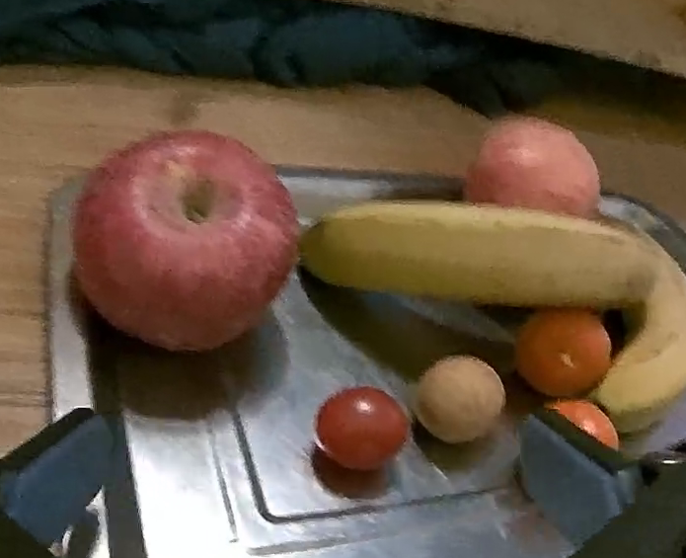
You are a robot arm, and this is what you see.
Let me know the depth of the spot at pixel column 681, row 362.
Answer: 246 mm.
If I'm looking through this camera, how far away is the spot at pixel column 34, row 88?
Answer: 320 mm.
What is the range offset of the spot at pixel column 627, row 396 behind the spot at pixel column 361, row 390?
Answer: 32 mm.
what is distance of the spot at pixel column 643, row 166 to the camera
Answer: 442 mm.
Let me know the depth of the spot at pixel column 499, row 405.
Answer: 220 mm.
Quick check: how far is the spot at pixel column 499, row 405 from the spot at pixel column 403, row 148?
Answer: 184 mm.
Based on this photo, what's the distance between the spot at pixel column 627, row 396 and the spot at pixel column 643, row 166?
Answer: 254 mm.
